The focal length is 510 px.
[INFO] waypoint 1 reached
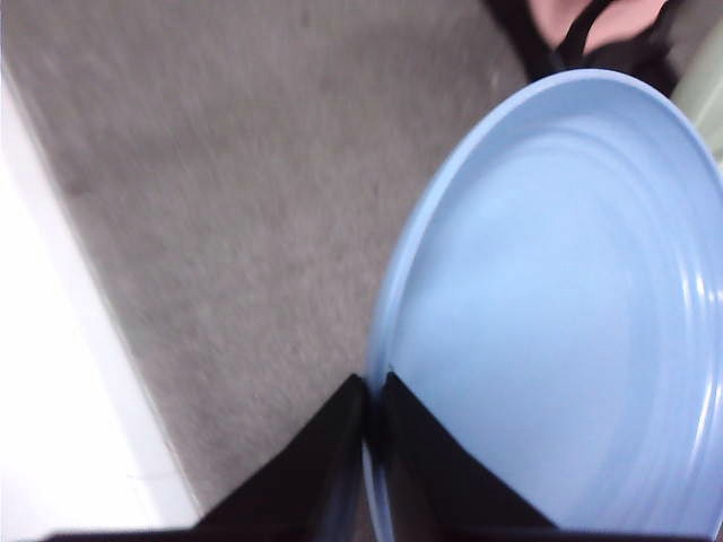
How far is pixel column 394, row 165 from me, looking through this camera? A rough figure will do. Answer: Around 29 cm
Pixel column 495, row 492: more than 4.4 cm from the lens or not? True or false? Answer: True
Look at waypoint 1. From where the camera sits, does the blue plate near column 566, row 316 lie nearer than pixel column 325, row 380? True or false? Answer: True
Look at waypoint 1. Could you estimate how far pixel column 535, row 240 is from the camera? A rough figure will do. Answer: Around 17 cm
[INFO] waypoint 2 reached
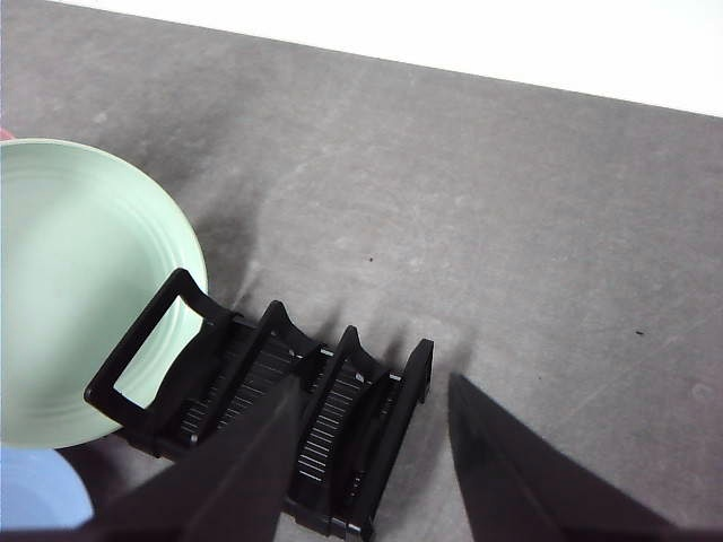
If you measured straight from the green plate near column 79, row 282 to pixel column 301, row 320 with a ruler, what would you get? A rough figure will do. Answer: Around 16 cm
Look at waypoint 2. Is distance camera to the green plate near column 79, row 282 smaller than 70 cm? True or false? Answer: True
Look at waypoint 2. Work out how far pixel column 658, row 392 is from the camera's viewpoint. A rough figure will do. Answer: Around 37 cm
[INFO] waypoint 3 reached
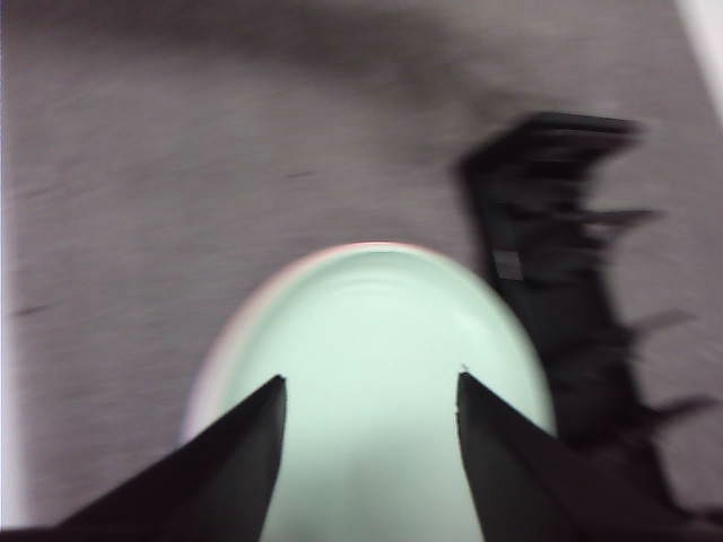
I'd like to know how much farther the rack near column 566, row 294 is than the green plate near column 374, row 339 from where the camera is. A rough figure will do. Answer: Around 9 cm
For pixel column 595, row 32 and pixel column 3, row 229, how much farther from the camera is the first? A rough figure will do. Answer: Around 31 cm
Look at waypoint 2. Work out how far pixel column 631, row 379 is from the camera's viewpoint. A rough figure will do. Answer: Around 37 cm
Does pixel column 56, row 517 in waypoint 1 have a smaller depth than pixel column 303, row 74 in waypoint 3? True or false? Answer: True
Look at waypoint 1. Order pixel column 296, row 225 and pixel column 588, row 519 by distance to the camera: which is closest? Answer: Pixel column 588, row 519
